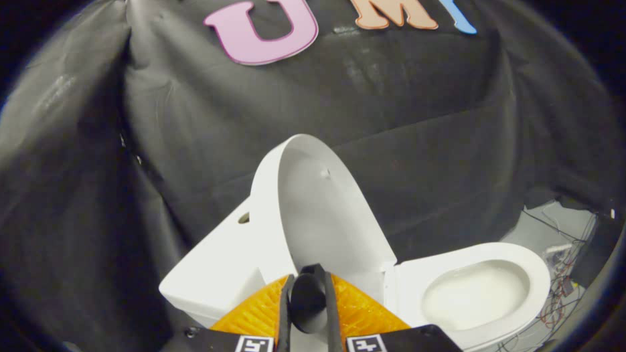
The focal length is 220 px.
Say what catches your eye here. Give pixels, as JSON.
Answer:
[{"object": "tank", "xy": [215, 268]}, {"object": "bowl", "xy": [477, 294]}, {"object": "toilet lid", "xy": [316, 213]}]

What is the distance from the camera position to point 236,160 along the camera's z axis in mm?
574

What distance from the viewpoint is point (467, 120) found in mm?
614

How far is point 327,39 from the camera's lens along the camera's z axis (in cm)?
50.5

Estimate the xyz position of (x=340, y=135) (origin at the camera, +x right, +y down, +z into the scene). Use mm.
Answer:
(75, -129, 593)

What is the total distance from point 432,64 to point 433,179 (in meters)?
0.45

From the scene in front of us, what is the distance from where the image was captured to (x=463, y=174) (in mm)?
658

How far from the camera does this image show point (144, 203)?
0.46m

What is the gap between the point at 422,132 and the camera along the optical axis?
24.08 inches

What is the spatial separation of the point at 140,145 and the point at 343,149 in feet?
1.99

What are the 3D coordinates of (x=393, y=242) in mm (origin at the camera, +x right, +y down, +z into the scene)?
(278, 259, 688)

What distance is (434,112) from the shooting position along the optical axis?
1.965 feet

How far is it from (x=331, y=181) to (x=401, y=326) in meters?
0.34

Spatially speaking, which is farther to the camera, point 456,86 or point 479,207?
point 479,207

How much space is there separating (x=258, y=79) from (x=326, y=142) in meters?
0.28

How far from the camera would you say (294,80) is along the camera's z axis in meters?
0.54

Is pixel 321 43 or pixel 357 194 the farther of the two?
pixel 321 43

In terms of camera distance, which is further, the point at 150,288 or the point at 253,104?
the point at 253,104
